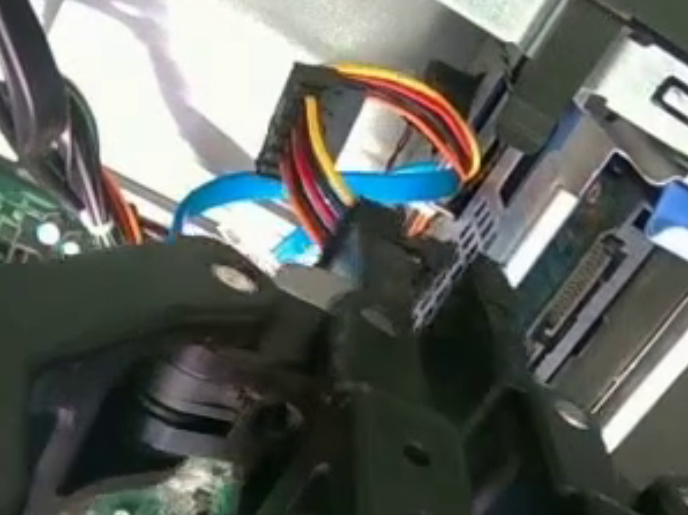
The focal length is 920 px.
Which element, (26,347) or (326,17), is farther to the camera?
(326,17)

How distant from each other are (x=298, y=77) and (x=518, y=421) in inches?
3.32

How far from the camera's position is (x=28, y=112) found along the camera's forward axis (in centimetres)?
20.7

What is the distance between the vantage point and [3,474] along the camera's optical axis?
0.07 metres

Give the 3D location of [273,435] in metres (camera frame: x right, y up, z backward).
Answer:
(-0.008, -0.021, -0.108)

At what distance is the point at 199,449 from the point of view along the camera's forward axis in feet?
0.34

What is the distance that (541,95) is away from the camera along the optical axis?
15.2 centimetres

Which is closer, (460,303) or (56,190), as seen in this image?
(460,303)

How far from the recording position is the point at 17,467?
7.0 centimetres

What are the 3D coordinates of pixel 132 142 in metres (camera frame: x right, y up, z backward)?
(-0.076, 0.041, -0.334)

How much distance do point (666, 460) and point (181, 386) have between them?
0.21 metres

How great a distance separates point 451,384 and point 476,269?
2.7cm

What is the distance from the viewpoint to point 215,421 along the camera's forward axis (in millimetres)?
107

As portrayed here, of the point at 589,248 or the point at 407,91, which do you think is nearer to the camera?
the point at 589,248

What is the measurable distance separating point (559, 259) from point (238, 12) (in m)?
0.17

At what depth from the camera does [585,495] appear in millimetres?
99

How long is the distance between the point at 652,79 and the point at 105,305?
99mm

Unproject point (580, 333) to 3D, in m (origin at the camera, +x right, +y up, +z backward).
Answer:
(0.049, -0.016, -0.189)

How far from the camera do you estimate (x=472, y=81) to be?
28.8 cm

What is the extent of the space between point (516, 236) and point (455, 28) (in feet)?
0.46

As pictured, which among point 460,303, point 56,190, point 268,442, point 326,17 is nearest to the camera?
point 268,442

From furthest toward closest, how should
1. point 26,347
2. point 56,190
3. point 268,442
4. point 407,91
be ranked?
point 56,190, point 407,91, point 268,442, point 26,347

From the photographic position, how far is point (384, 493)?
0.267 feet
